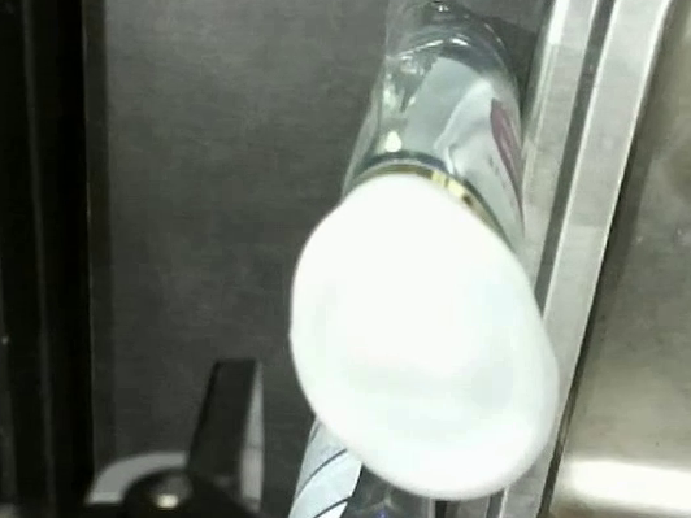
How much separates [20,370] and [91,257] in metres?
0.068

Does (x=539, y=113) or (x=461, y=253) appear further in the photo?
(x=539, y=113)

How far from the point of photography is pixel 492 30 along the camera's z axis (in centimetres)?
36.9

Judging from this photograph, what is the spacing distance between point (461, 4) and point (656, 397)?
306 mm

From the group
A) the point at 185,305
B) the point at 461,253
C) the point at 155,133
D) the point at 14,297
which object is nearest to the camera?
the point at 461,253

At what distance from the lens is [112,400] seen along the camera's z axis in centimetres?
46.8

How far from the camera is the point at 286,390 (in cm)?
45.2

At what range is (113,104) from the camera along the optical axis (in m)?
0.402

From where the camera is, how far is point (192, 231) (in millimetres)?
422

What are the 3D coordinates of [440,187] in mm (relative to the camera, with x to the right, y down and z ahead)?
(19, -14, 195)

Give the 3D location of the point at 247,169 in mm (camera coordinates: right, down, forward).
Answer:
(-42, -38, 407)

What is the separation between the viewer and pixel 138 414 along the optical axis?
47.0 cm

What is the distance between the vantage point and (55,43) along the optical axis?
1.268 ft

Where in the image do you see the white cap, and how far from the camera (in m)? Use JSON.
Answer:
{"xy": [425, 334], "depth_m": 0.182}

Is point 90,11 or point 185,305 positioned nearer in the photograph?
point 90,11

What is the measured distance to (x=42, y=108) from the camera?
1.249 feet

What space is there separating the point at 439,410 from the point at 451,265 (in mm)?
31

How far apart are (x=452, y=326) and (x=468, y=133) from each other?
0.235ft
